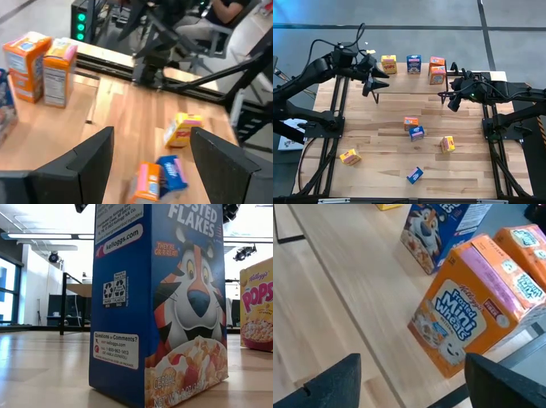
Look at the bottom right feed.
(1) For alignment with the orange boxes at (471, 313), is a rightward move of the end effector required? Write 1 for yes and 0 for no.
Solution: 1
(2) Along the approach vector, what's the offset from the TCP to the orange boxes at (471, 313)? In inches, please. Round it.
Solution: 3
